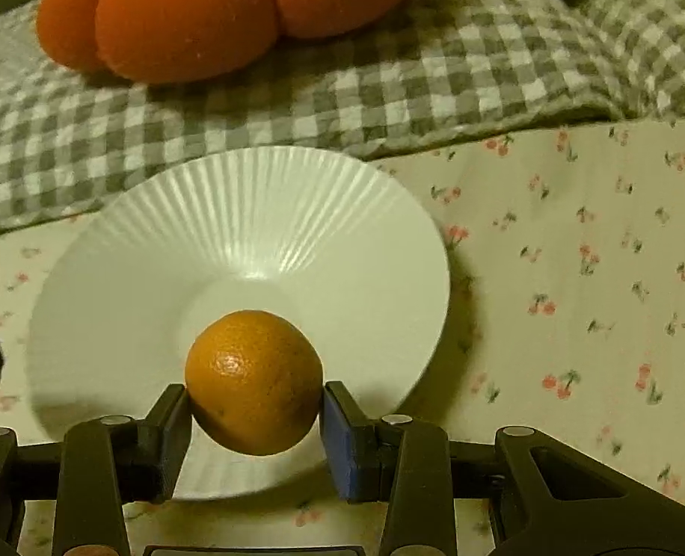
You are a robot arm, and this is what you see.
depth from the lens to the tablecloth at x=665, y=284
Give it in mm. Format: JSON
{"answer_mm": 261}
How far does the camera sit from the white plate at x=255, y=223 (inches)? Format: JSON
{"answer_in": 12.7}
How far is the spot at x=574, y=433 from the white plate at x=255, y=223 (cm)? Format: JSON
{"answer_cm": 20.7}
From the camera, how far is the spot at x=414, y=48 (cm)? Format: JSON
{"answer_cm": 36.8}
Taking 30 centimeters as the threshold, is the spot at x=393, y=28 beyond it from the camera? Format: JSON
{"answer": true}
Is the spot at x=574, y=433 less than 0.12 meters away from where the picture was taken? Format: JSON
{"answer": false}
